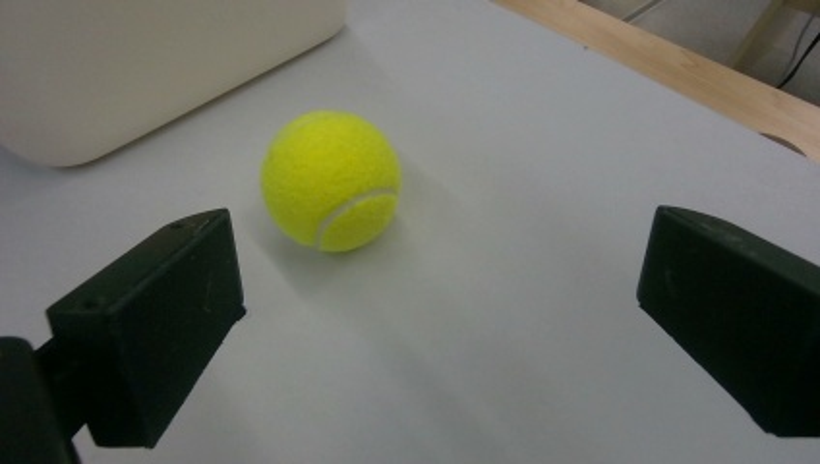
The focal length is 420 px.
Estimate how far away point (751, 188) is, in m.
0.254
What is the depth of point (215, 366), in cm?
18.6
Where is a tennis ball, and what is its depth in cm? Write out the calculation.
Location: (331, 169)
Edges: (262, 180), (401, 180)
Apparent size = 401 - 262 = 139 px
Physical size ≈ 6.2 cm
Depth = focal length · physical size / apparent size = 420 · 6.2 / 139 = 18.7 cm
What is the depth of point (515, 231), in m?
0.232
